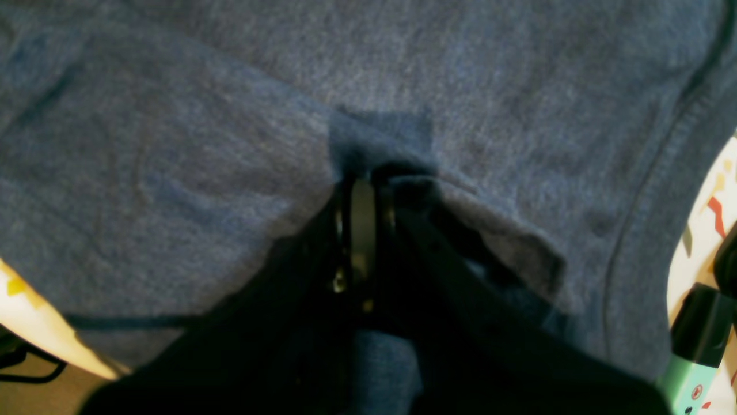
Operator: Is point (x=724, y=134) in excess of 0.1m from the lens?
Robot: Yes.
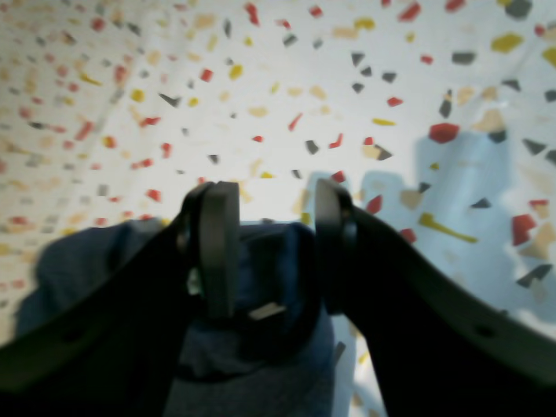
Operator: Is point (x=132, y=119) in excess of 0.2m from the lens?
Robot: Yes.
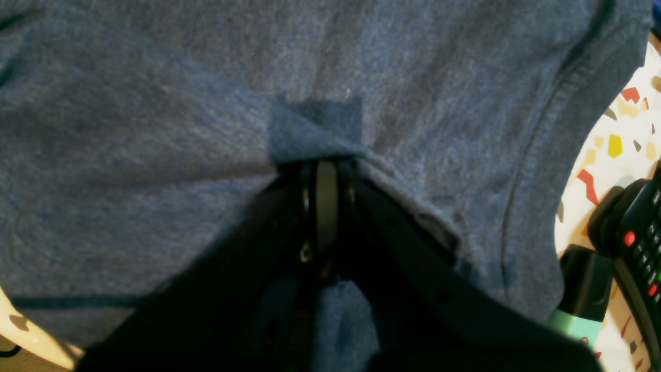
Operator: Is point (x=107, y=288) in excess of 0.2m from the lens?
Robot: No.
